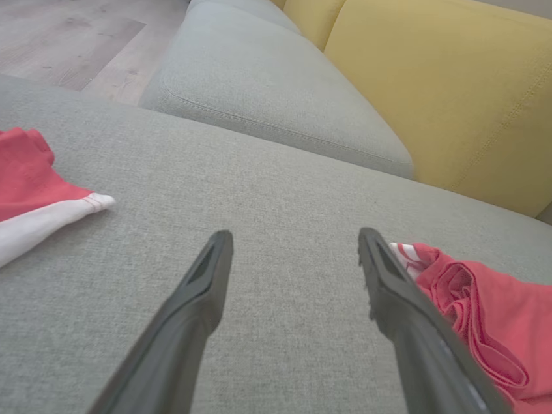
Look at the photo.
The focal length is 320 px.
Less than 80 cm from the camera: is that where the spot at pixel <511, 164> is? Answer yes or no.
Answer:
Yes
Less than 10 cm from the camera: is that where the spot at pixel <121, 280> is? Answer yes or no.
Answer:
No
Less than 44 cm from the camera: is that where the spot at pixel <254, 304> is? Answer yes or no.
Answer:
Yes
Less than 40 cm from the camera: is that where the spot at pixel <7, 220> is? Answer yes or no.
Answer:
Yes
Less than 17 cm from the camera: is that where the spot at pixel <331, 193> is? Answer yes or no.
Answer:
No
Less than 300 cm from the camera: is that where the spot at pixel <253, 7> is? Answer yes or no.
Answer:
Yes
